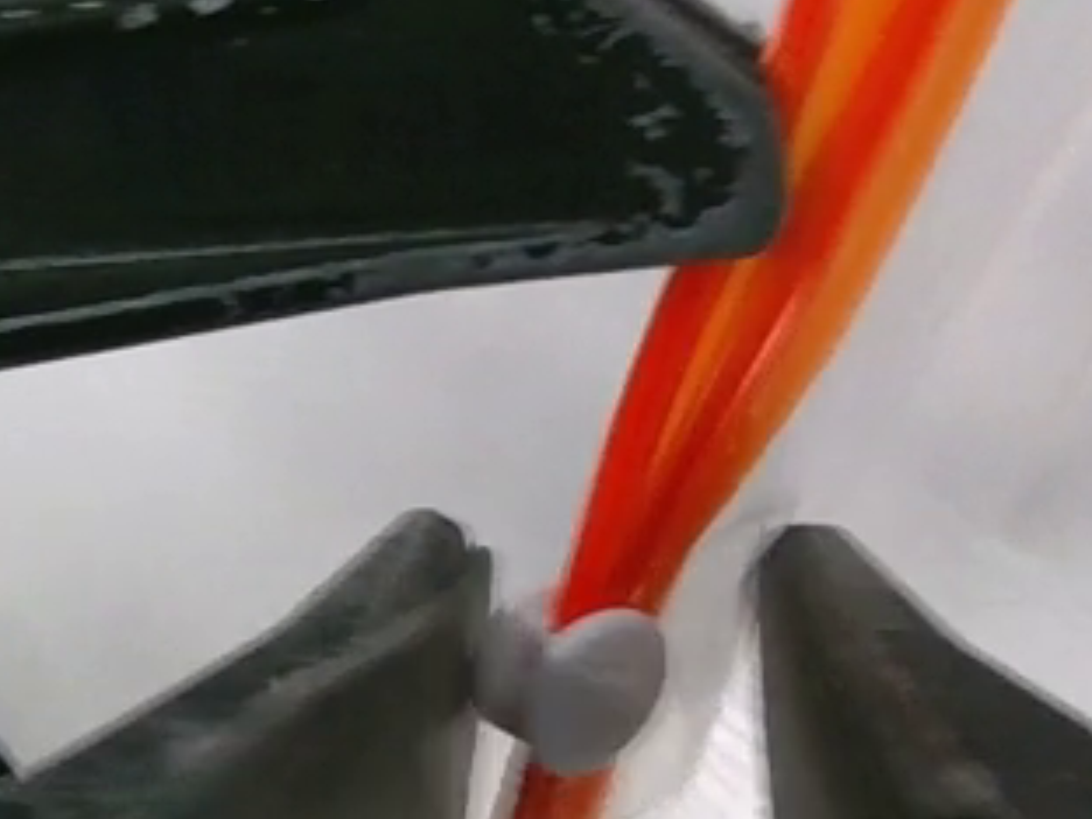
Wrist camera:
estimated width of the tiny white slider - 16 mm
